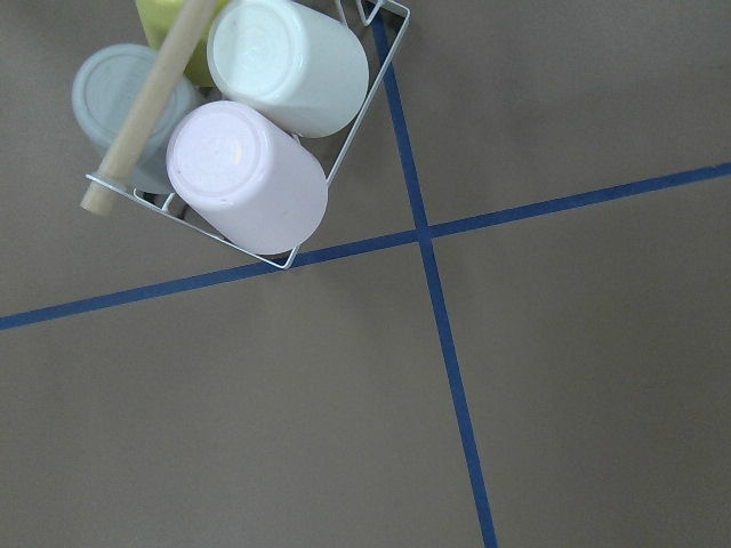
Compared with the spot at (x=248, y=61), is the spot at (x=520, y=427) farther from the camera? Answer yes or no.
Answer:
yes
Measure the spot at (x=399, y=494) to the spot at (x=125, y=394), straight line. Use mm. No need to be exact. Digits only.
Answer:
228
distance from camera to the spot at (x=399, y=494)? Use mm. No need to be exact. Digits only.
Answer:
409
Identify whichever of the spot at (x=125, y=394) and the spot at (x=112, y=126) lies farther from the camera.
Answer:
spot at (x=125, y=394)
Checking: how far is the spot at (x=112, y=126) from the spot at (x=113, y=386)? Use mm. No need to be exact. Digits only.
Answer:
233
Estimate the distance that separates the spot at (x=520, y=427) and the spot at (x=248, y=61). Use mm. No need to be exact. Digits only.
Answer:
321
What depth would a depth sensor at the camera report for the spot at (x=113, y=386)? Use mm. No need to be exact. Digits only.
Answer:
418
